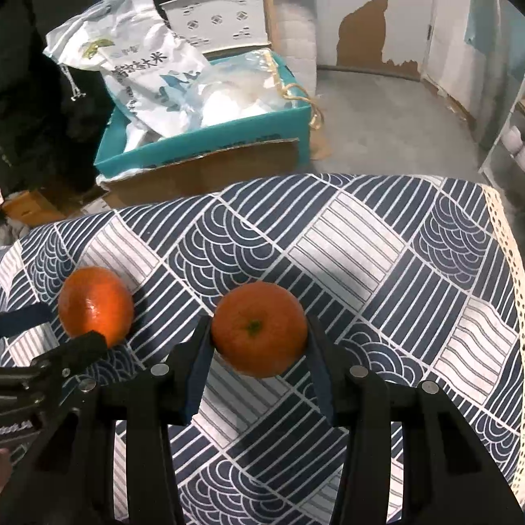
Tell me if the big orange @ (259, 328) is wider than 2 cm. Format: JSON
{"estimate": true}
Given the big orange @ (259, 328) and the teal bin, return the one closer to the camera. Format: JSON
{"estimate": "big orange"}
